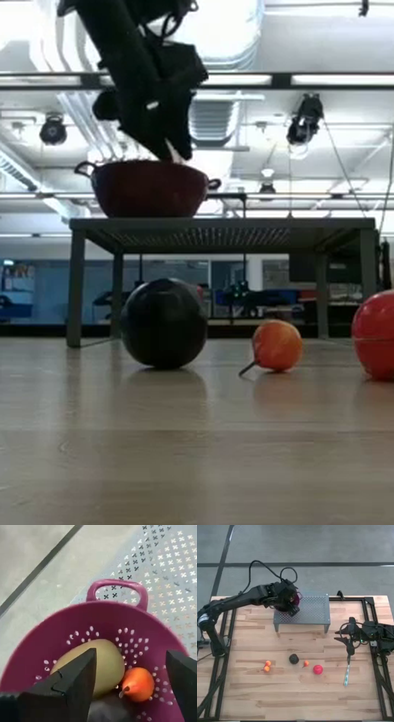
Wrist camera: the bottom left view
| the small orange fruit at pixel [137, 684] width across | 3.2 centimeters |
